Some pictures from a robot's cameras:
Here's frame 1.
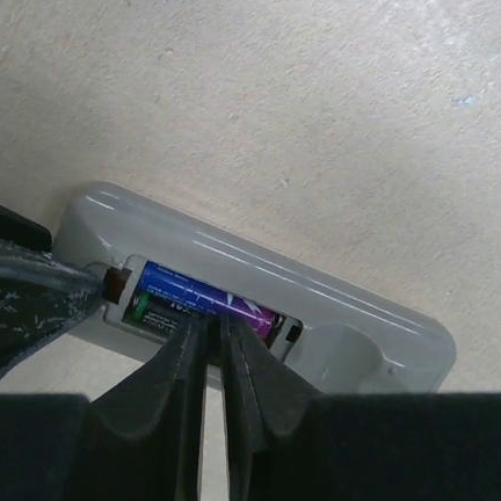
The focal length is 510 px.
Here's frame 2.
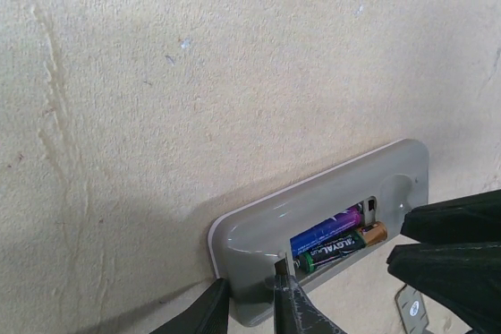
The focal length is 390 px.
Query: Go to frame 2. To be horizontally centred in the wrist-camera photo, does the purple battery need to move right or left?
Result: left
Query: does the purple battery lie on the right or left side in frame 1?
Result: left
